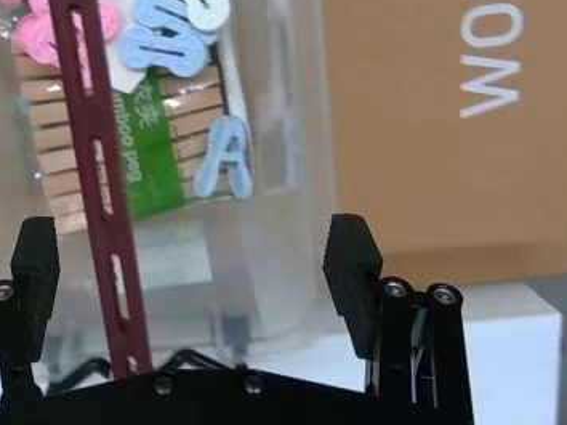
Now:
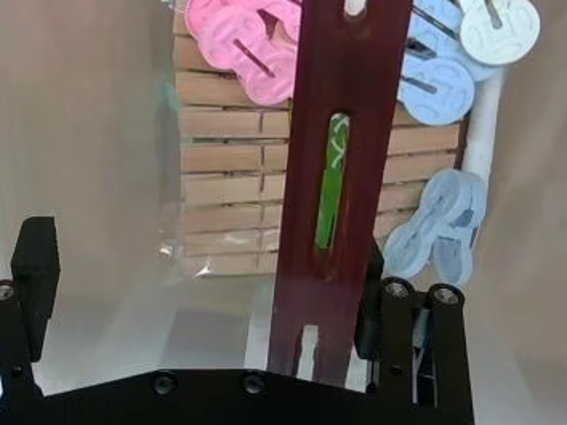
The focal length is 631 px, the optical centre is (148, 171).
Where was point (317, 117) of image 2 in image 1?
[67, 14]
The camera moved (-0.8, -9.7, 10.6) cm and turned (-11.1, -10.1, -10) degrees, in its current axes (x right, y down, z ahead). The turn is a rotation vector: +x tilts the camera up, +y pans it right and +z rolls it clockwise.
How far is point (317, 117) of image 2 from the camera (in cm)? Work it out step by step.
In image 1: (67, 14)
Lens distortion: small
Without the rotation = (67, 14) rotated by (11.1, 10.1, 10) degrees = (218, -126)
Shift in y = -126 - 117 = -243 px
Pixels from centre = -126 - 171 = -297 px
Depth = (focal length * move down - pixels from centre * move ahead) / shift = (631 * (-9.7) - (-297) * 10.6) / (-243) = (-6120.7 - (-3148.2)) / (-243) = -2972.5 / (-243) = 12.2 cm
